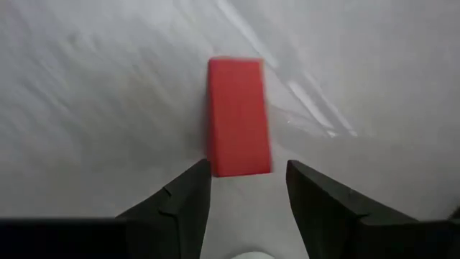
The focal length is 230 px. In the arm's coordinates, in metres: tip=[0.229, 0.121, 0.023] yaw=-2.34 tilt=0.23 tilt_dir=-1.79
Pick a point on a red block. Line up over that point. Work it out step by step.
Red block: at (238, 141)
Going straight down, the gripper lands at: (251, 169)
Error right in the picture: about -0.005 m
Error up in the picture: about 0.013 m
Picture right, in the arm's axes = (cos(yaw), sin(yaw)) = (cos(-2.34), sin(-2.34)) = (-0.696, -0.718)
Picture up, in the arm's axes = (-sin(yaw), cos(yaw)) = (0.718, -0.696)
Move = error right * picture right + error up * picture up = -0.005 * (-0.696, -0.718) + 0.013 * (0.718, -0.696) = (0.013, -0.005) m
New position = tip + move = (0.229, 0.121) + (0.013, -0.005) = (0.242, 0.116) m
Length of the move = sqrt(0.013^2 + (-0.005)^2) = 0.014 m
Lined up before the move (within 0.02 m)? 0.014 < 0.02, so yes
